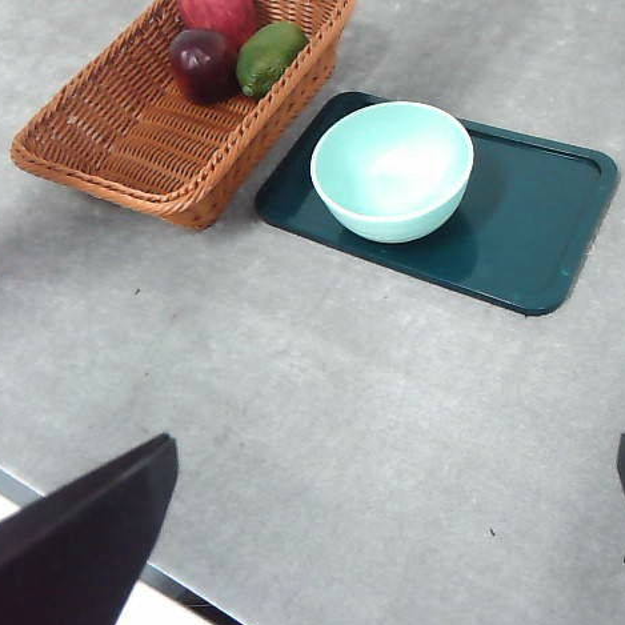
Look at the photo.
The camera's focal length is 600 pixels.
What width must the gripper clear to close on the red apple seen at <204, 56> (millimeters)?
Answer: 54 mm
Whats the length of the green fruit
[millimeters]
Answer: 72 mm
the depth at the green fruit (millimeters)?
Answer: 518 mm
